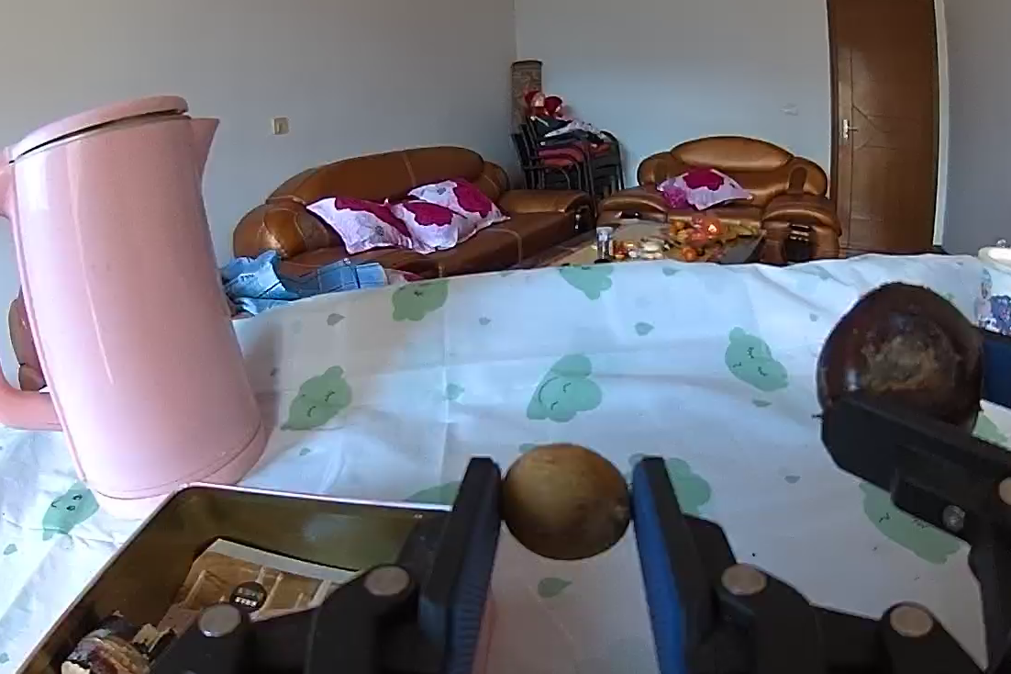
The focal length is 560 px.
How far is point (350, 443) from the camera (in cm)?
32.1
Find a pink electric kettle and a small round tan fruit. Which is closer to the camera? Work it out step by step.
Pink electric kettle: at (150, 398), depth ≈ 24.4 cm
Small round tan fruit: at (563, 501), depth ≈ 10.8 cm
Comparison: 10.8 < 24.4
Closer to the camera: small round tan fruit
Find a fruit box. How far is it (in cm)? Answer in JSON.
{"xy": [354, 535], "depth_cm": 20.5}
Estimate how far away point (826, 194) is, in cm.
348.4
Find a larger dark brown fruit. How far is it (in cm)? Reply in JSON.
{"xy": [905, 344], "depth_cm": 10.7}
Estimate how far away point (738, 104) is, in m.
3.866
